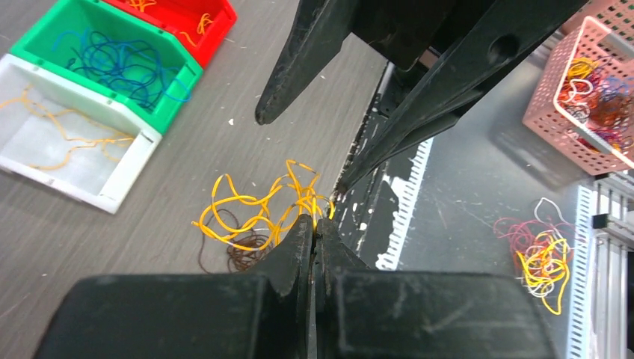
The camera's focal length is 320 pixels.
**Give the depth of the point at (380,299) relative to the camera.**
3.3 centimeters

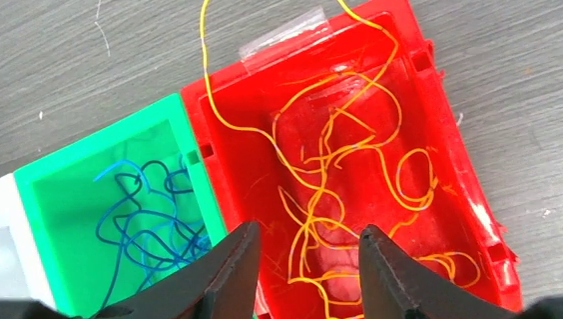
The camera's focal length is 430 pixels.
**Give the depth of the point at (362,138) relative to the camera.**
26.6 centimeters

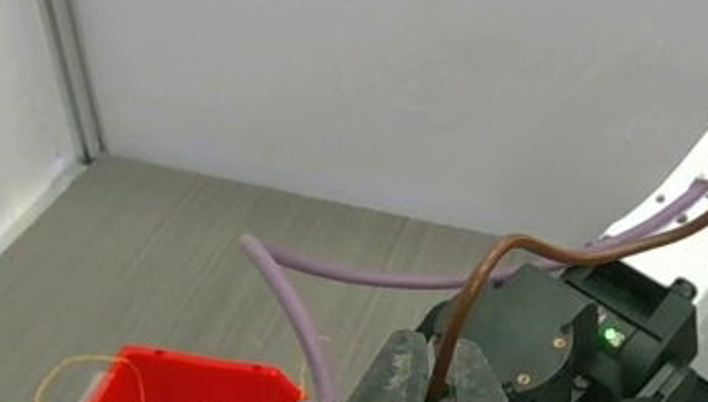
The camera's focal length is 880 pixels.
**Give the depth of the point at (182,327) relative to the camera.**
91.3 centimeters

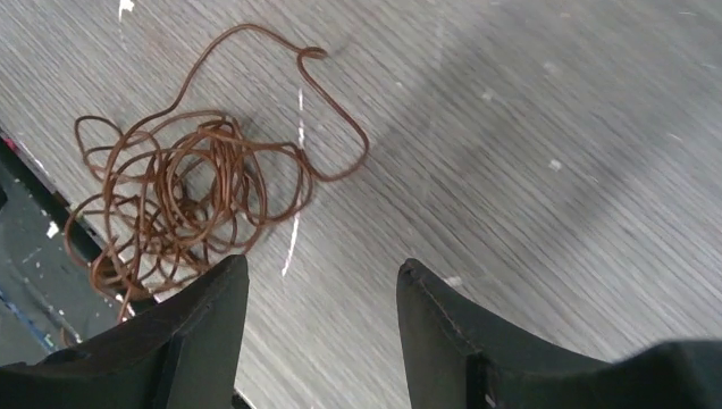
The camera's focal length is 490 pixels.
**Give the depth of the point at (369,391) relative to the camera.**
21.3 centimeters

